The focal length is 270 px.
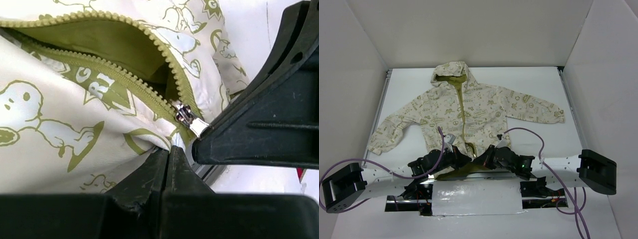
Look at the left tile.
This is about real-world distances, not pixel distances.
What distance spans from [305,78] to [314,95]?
0.041 ft

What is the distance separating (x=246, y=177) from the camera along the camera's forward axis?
296 millimetres

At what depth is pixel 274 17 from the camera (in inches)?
16.82

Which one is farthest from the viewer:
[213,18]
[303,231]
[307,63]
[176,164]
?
[213,18]

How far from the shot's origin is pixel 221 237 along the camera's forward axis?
1.18 inches

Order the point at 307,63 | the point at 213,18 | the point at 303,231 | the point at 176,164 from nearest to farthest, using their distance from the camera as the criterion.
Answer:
1. the point at 303,231
2. the point at 176,164
3. the point at 307,63
4. the point at 213,18

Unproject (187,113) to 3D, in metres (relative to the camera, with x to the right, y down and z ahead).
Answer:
(0.018, -0.004, 0.166)

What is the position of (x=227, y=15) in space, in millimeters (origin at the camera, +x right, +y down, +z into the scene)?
(88, -133, 340)

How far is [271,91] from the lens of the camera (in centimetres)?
15.3

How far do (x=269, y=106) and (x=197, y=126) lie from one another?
4.4 cm

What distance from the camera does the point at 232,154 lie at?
0.156m

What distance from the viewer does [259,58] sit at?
0.373m

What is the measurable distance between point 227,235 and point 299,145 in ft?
0.495

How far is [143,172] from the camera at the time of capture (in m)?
0.102

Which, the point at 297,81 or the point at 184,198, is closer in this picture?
the point at 184,198

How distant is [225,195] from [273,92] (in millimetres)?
136

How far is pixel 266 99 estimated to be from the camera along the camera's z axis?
0.504ft

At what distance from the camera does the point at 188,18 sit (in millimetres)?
246

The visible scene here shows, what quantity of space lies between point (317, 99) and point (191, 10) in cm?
14.5

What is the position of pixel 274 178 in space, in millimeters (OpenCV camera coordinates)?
(147, 76, 332)

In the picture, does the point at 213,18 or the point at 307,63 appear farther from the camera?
the point at 213,18

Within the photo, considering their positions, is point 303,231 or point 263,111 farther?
point 263,111
